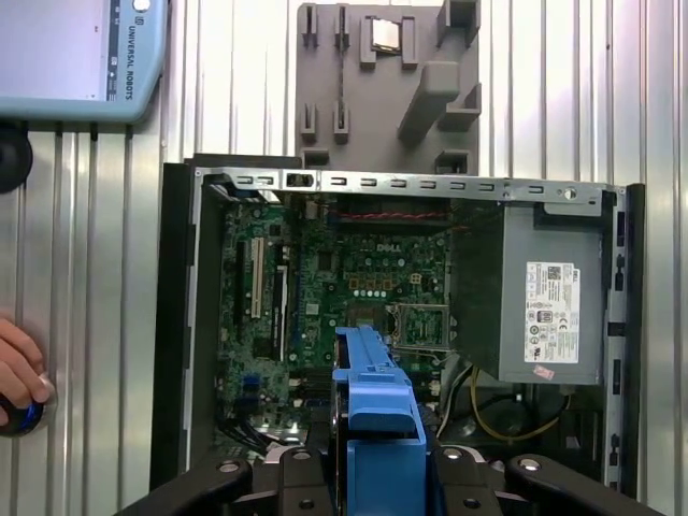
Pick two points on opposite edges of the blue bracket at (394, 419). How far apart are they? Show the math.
Physical span ≈ 2.0 cm
Endpoints: (349, 424), (419, 417)
Span in the image = sqrt((419 - 349)^2 + (424 - 417)^2) = 70 px
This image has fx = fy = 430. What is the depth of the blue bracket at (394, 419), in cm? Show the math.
Depth = focal length * physical span / span in the image = 430 * 2.0 / 70 = 12.3 cm
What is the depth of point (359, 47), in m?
0.480
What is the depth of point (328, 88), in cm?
48.1
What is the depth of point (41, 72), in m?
0.454
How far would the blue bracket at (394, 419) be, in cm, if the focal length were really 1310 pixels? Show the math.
Depth = focal length * physical span / span in the image = 1310 * 2.0 / 70 = 37.4 cm
